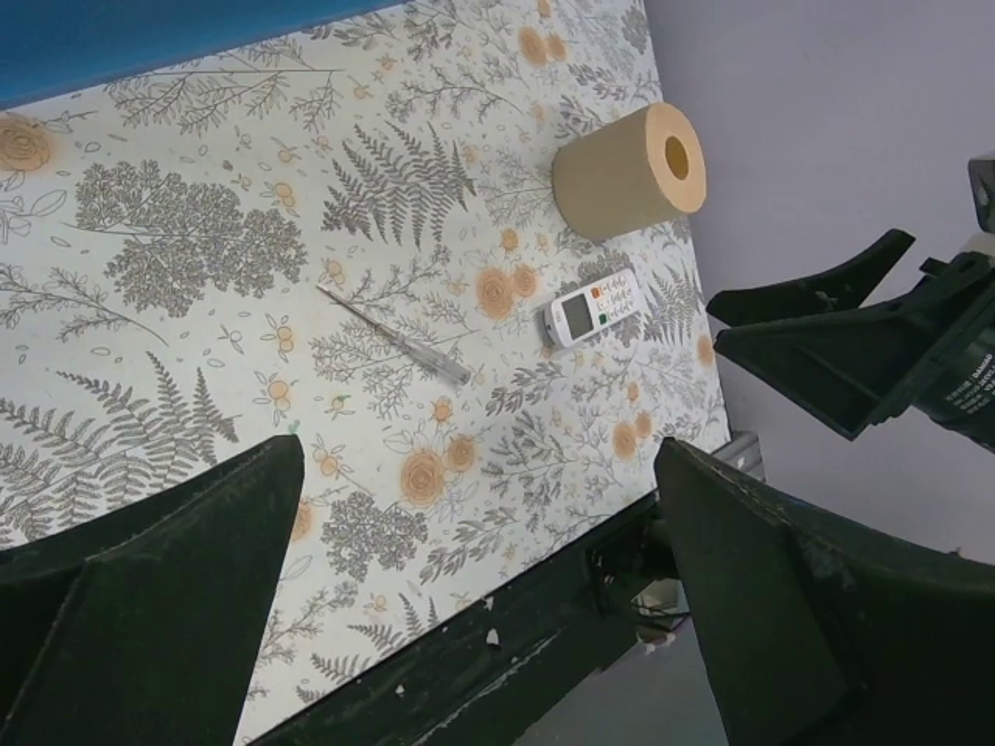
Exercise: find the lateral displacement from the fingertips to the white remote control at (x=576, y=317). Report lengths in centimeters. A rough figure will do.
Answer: right 8 cm
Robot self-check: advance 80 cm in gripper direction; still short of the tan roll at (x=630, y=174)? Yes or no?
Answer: no
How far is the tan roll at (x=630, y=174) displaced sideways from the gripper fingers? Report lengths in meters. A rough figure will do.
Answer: right 0.13 m
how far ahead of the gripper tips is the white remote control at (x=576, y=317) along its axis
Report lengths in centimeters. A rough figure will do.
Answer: 32 cm
